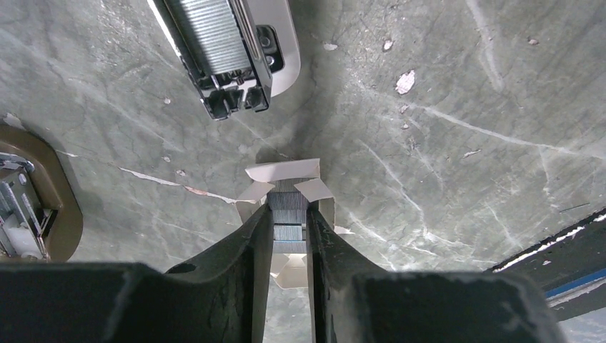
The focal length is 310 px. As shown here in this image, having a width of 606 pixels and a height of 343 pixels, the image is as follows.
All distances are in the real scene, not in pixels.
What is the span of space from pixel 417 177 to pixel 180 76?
0.103m

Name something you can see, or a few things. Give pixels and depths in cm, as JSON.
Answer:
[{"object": "marble table", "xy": [464, 179], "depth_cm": 13.7}, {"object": "staples", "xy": [286, 224], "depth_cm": 14.9}, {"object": "ribbed silver strip", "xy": [210, 28], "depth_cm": 6.4}]

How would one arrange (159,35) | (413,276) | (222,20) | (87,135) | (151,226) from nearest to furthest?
(413,276) < (222,20) < (159,35) < (87,135) < (151,226)

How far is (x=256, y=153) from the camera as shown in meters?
0.125

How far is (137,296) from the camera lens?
33 millimetres

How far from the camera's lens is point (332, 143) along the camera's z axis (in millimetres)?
122

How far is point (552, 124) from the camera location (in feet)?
0.378

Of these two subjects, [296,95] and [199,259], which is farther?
[296,95]

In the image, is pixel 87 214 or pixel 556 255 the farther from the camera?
pixel 556 255

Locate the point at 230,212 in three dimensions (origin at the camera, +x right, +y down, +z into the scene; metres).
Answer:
(-0.035, 0.019, 0.153)

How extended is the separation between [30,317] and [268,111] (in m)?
0.089

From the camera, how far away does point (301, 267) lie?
17.0 cm

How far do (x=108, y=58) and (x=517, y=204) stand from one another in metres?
0.182

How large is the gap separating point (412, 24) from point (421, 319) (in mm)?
85

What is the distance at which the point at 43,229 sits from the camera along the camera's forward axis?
132 mm

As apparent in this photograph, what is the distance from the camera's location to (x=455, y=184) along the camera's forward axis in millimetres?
139

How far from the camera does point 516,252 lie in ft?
0.600

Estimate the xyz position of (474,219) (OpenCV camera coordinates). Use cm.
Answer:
(8.9, 2.3, 15.8)
